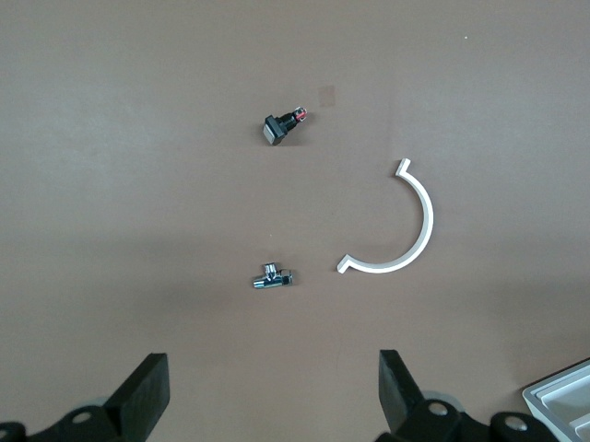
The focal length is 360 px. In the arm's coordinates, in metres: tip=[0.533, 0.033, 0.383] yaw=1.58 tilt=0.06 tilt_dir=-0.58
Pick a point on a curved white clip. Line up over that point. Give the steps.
Curved white clip: at (410, 255)
Going straight down, the gripper lands at: (300, 230)
Offset right in the image: about 0.165 m
Offset up in the image: about -0.039 m
Image right, in the arm's axes = (cos(yaw), sin(yaw)) = (cos(1.58), sin(1.58)) = (-0.009, 1.000)
Image up, in the arm's axes = (-sin(yaw), cos(yaw)) = (-1.000, -0.009)
Move = offset right * image right + offset up * image up = 0.165 * (-0.009, 1.000) + (-0.039) * (-1.000, -0.009) = (0.038, 0.165) m
Goal = tip + move = (0.533, 0.033) + (0.038, 0.165) = (0.571, 0.198) m
Length of the move = sqrt(0.038^2 + 0.165^2) = 0.169 m
Lined up to begin with (within 0.02 m)? 0.169 >= 0.02, so no
